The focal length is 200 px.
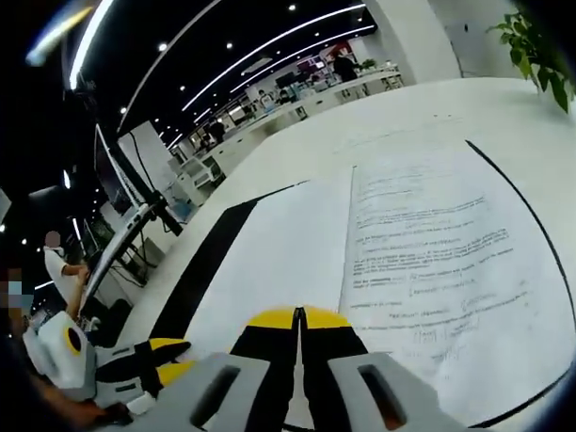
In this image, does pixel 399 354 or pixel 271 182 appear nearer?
pixel 399 354

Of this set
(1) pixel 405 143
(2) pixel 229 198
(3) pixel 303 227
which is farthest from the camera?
(2) pixel 229 198

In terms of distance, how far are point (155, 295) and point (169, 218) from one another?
311 millimetres

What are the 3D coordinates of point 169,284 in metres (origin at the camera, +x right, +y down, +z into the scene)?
(-0.223, 0.126, 0.309)

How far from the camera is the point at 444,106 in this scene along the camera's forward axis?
31.5cm

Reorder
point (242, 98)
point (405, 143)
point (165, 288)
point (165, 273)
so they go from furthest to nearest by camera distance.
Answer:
point (242, 98) → point (165, 273) → point (165, 288) → point (405, 143)

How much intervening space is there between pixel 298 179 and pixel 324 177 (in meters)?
0.07

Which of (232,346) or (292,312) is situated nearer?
(292,312)

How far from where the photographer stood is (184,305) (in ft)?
0.78

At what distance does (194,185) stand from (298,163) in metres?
3.19

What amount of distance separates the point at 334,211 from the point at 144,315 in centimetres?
38.8

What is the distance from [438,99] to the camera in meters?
0.37

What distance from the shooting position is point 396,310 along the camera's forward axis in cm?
10.1

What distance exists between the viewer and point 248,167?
0.68 metres

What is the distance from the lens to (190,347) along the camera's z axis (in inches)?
6.47

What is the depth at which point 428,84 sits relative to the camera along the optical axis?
563 millimetres

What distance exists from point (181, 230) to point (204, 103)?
5.94 meters

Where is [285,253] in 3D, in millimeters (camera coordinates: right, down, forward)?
(-3, 40, 208)

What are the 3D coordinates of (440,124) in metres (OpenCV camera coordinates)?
(0.282, -0.175, 0.260)

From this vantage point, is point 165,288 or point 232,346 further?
point 165,288

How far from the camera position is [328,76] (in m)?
3.68

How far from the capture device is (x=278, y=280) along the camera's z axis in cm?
18.2

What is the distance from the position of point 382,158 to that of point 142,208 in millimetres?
476
